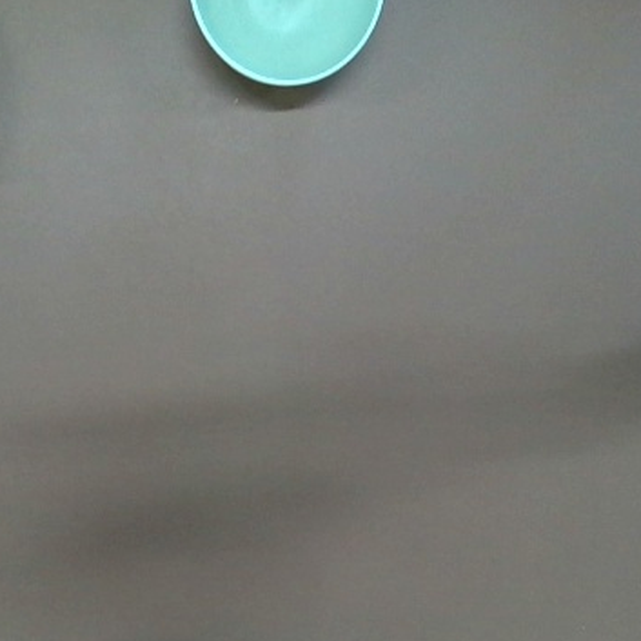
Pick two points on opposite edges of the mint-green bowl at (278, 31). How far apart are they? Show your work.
Physical size ≈ 11.7 cm
Edges: (204, 33), (371, 33)
Apparent size = 371 - 204 = 167 px
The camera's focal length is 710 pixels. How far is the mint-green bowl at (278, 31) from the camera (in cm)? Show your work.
Depth = focal length * physical size / apparent size = 710 * 11.7 / 167 = 49.7 cm
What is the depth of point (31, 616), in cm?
64.0
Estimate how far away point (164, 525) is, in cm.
62.4
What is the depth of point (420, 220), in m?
0.568
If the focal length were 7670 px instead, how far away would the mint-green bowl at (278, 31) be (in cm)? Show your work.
Depth = focal length * physical size / apparent size = 7670 * 11.7 / 167 = 537.4 cm
